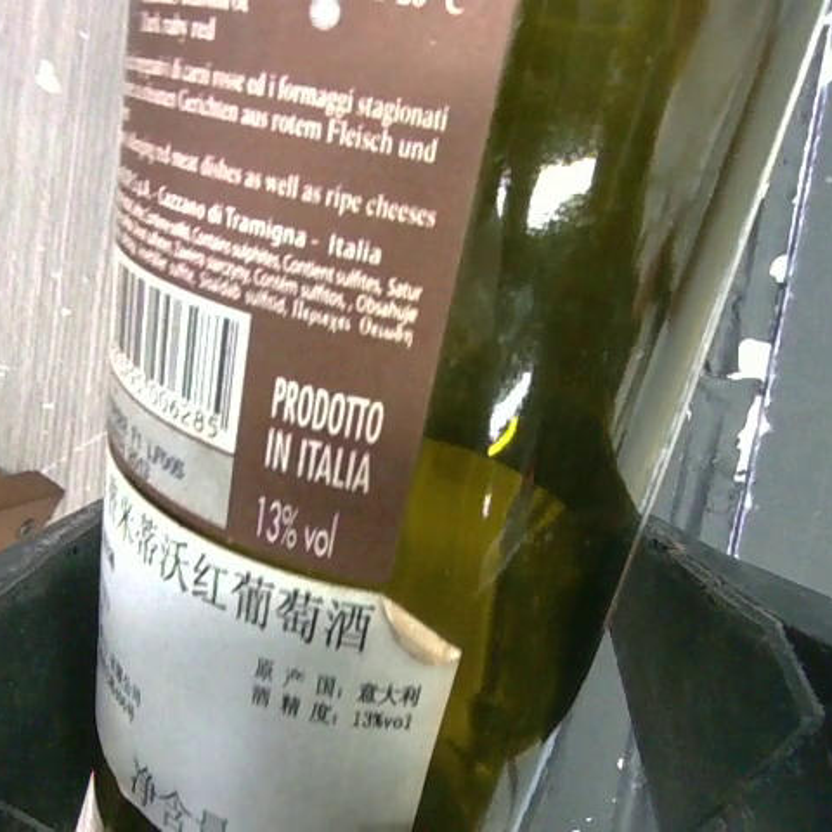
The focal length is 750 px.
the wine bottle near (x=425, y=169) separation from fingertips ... 9.5 cm
